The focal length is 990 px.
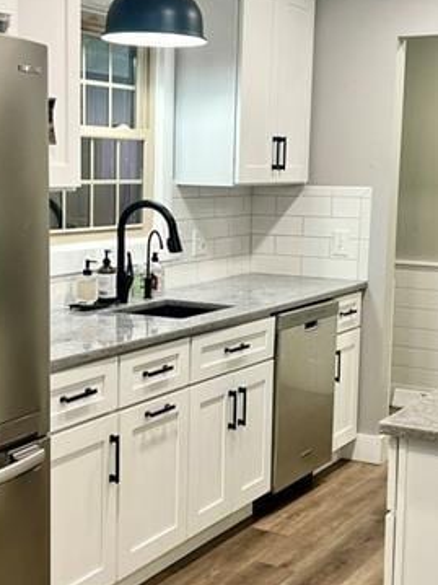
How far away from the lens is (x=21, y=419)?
8.12 feet

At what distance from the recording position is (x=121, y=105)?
4270 millimetres

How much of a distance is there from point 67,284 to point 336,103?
1.92 meters

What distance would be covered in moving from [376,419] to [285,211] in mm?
1165

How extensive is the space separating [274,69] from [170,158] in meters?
0.66

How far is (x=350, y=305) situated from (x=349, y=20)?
1.41m

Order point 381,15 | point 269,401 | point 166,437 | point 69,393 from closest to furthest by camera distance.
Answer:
point 69,393 → point 166,437 → point 269,401 → point 381,15

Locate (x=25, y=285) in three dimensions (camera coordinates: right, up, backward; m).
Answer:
(-0.48, 0.02, -2.44)

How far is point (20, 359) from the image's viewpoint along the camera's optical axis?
2.44 m

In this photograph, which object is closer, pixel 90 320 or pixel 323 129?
pixel 90 320

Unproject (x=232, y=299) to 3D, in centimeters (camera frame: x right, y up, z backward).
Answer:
(5, -3, -425)

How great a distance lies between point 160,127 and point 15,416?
7.48ft

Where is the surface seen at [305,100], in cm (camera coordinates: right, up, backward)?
(43, 96, -498)

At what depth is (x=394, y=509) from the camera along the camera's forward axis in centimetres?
223

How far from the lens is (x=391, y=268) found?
197 inches

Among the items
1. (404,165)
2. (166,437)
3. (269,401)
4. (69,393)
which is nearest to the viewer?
(69,393)

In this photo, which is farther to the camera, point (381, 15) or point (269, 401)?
point (381, 15)

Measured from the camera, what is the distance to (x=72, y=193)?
3.91m

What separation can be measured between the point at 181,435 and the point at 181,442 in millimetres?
25

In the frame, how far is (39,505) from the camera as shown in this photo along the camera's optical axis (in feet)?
8.44

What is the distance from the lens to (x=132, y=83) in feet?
14.3

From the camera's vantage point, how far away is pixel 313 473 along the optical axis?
4720 millimetres

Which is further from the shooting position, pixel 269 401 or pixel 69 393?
pixel 269 401
